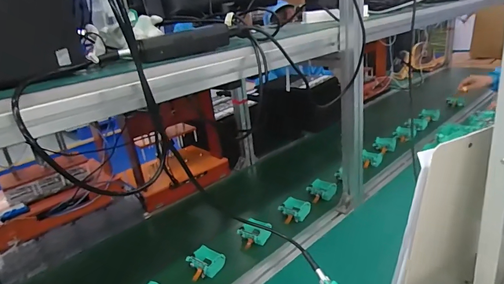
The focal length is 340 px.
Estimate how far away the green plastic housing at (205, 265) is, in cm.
79.8
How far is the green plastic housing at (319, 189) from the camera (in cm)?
104.9
